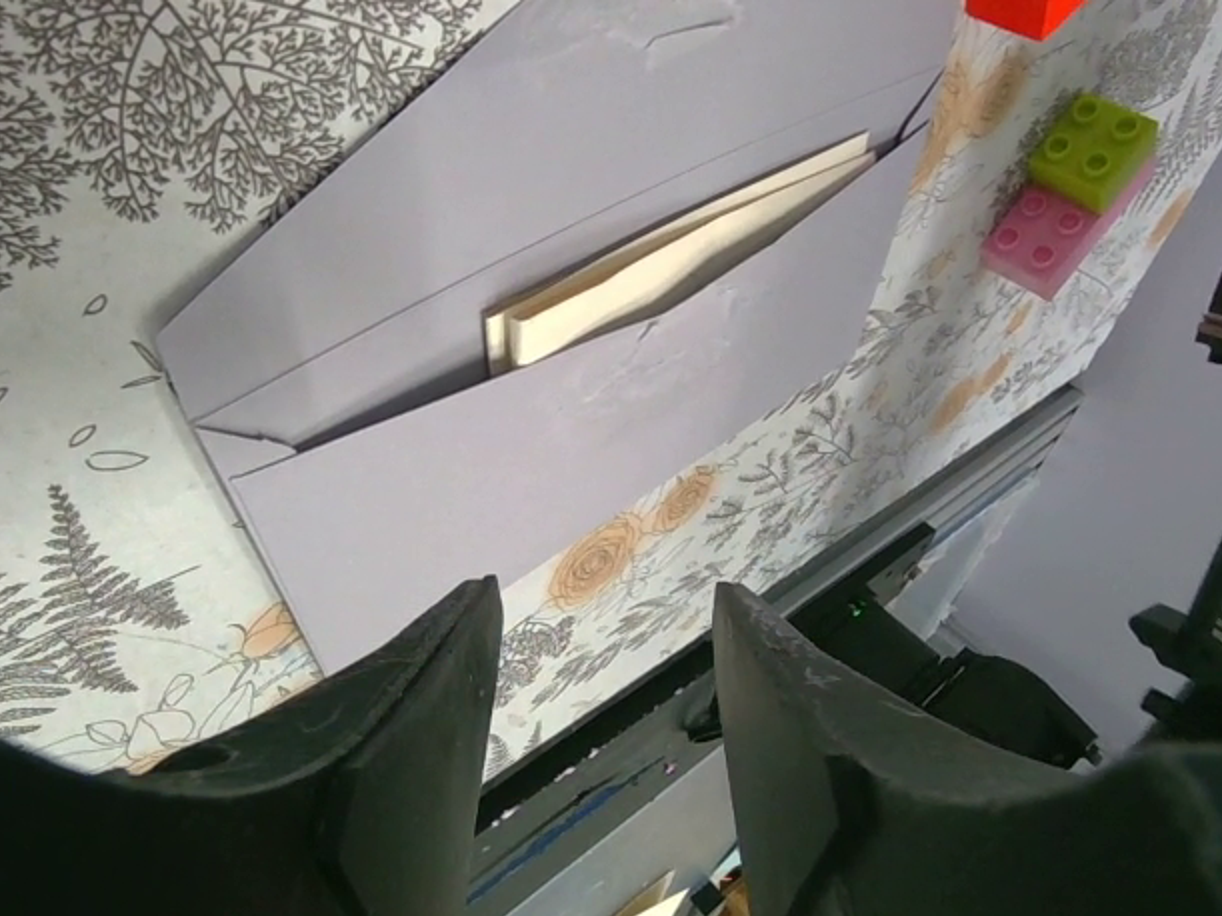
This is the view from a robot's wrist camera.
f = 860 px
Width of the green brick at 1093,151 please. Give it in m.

0.036 metres

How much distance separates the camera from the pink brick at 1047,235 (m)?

0.342 metres

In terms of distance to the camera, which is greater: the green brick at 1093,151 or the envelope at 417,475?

the green brick

